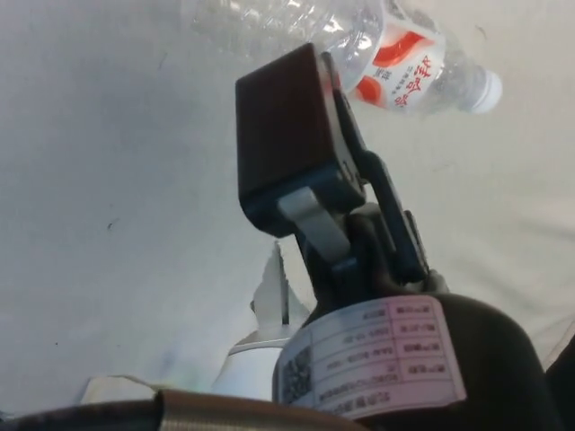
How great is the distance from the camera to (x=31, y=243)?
495mm

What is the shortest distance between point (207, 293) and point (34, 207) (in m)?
0.199

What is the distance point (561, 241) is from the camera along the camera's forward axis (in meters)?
0.617

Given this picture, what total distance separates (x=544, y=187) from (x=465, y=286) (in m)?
0.167

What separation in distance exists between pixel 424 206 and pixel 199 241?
223 mm

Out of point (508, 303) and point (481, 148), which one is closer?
point (481, 148)

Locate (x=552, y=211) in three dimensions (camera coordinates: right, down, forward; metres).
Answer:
(0.276, -0.015, 0.575)

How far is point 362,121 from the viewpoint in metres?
0.448

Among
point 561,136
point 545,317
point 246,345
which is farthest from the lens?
point 545,317

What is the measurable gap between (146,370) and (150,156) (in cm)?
34.8

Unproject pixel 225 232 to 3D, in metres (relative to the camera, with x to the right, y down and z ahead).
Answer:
(-0.061, 0.006, 0.522)

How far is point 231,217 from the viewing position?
508 millimetres

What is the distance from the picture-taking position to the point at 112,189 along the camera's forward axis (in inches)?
18.17

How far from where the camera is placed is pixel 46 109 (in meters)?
0.395

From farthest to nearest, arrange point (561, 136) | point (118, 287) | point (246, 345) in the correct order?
point (246, 345) → point (118, 287) → point (561, 136)

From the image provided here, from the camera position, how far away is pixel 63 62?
1.214 ft

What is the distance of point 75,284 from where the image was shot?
546 millimetres

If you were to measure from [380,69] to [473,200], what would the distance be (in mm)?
254

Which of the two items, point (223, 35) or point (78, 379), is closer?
point (223, 35)

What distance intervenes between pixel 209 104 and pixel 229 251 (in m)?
0.177

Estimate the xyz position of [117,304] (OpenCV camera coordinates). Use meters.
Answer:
(-0.182, 0.084, 0.582)

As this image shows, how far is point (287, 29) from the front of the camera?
1.026 feet

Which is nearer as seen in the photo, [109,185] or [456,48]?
[456,48]
